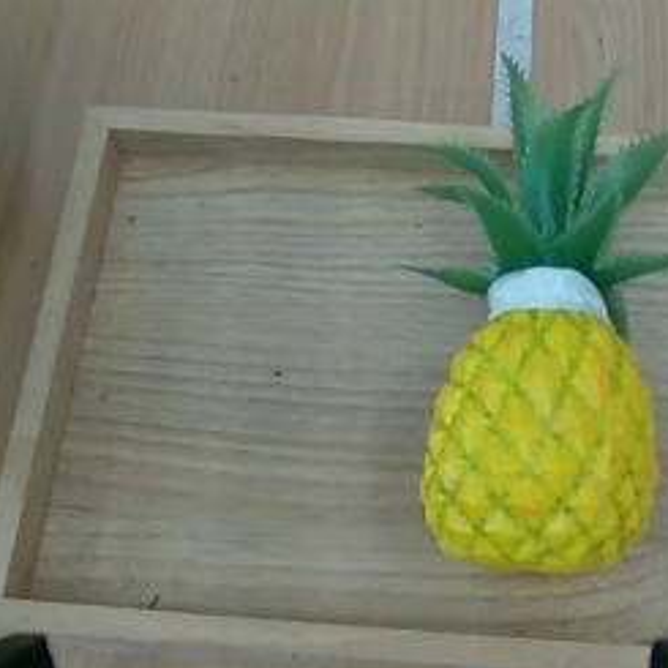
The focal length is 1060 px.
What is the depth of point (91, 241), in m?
0.315
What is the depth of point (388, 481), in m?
0.297
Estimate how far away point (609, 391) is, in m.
0.247
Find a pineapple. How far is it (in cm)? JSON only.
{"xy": [541, 462], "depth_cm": 23.8}
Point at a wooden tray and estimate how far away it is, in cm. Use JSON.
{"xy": [238, 353], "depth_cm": 31.1}
